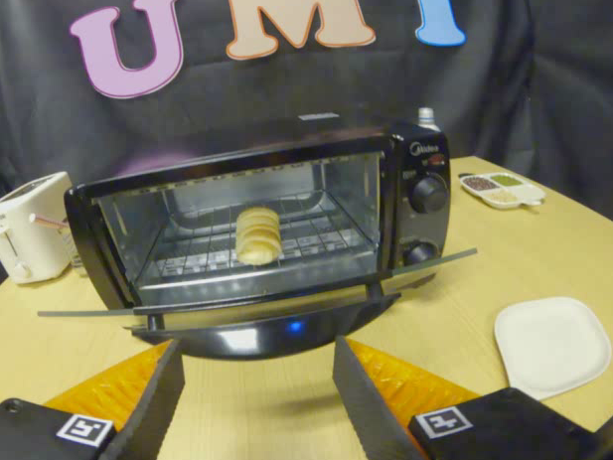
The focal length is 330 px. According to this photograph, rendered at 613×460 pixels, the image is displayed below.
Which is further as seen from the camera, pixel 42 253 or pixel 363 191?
pixel 42 253

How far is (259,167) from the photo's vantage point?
236 millimetres

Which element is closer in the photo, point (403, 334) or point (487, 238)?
point (403, 334)

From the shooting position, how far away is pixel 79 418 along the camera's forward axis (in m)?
0.06

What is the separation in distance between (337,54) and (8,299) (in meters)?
0.91

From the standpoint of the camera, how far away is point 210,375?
0.909 feet

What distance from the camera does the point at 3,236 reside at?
35.2 cm

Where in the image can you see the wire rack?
(253,249)

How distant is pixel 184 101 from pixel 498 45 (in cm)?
90.2

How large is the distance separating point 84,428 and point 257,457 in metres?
0.20

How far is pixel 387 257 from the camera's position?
31.7 centimetres

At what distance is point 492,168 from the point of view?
2.380ft

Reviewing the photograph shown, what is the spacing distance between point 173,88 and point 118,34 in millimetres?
224

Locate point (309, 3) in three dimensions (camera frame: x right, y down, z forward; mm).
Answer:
(31, -583, 566)

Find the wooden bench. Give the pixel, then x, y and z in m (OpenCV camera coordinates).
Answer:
(253, 443), at (-0.033, 0.197, 0.204)

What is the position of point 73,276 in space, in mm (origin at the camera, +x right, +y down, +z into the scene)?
(-399, 100, 455)

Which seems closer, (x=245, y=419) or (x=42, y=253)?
(x=245, y=419)

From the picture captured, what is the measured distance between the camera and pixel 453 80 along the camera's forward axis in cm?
72.5

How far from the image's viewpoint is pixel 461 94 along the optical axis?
750 mm
